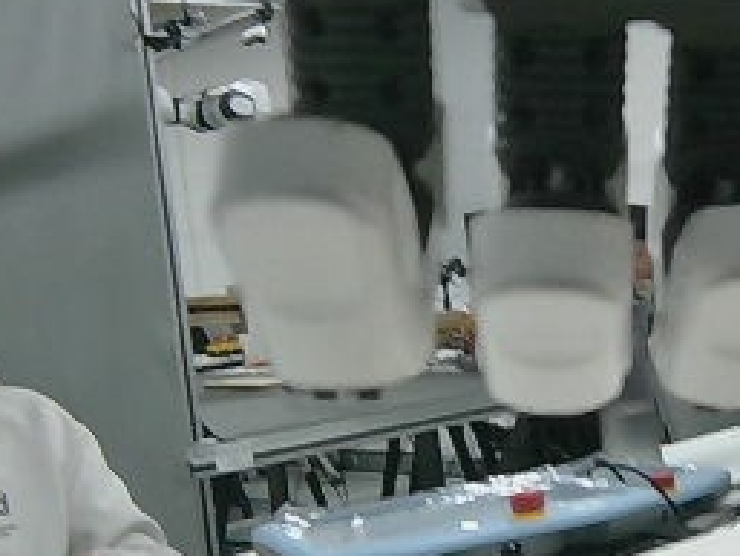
How distant is the spot at [404, 76] from the spot at [548, 378]? Answer: A string stretched from the spot at [548, 378] to the spot at [404, 76] would measure 48mm.
Is it the spot at [404, 76] or the spot at [136, 525] that's farther from the camera? Answer: As for the spot at [404, 76] and the spot at [136, 525], the farther away is the spot at [136, 525].
Does the spot at [548, 378] fall at a range of less than 70mm from the camera? (Y/N) Answer: N
Could you check which is nearer to the camera, the spot at [548, 358] or the spot at [375, 21]? Answer: Weighing the spot at [548, 358] against the spot at [375, 21] for camera distance, the nearer is the spot at [375, 21].
In terms of distance from the camera, does the spot at [33, 433] exceed the spot at [591, 551]? (Y/N) Answer: Y
